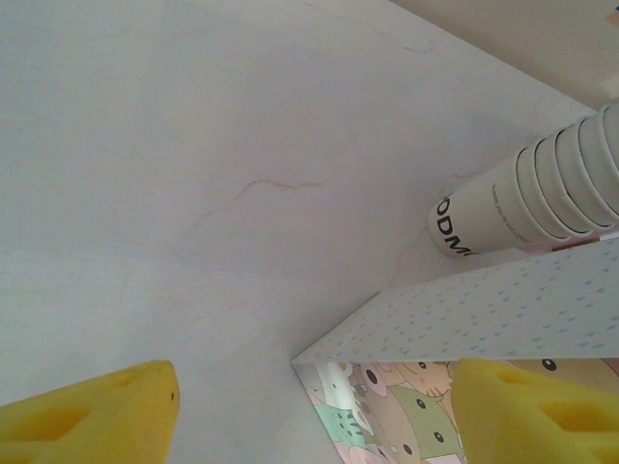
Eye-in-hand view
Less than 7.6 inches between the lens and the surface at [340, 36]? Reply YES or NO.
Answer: NO.
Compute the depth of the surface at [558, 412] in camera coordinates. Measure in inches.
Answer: 2.8 inches.
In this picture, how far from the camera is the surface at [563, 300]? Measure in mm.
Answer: 168 millimetres.
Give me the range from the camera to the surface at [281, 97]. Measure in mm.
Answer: 367 millimetres.
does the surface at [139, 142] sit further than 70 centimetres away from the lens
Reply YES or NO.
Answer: NO.
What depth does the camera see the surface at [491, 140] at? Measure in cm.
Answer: 52.2 centimetres.
